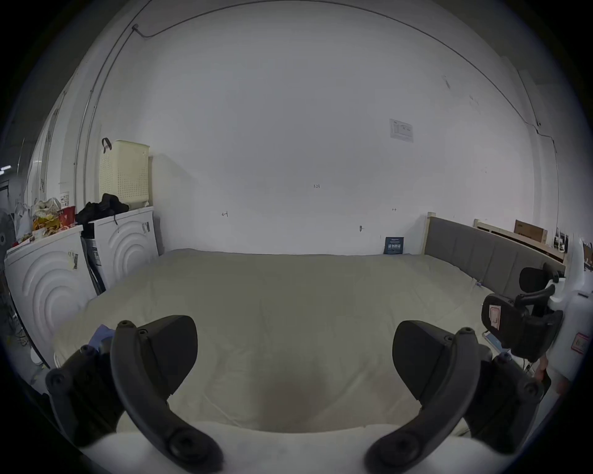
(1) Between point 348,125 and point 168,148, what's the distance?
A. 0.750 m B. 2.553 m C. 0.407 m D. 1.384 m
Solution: D. 1.384 m
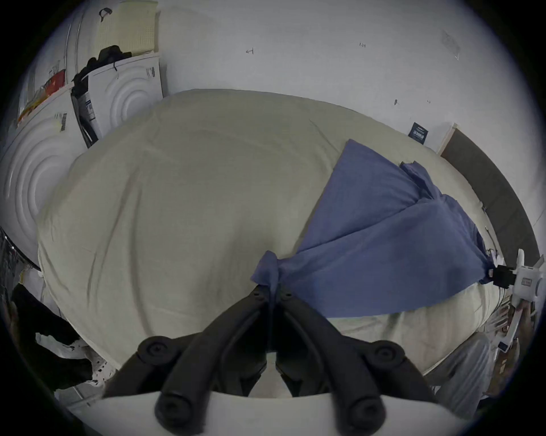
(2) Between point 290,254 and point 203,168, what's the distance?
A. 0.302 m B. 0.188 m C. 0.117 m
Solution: B. 0.188 m
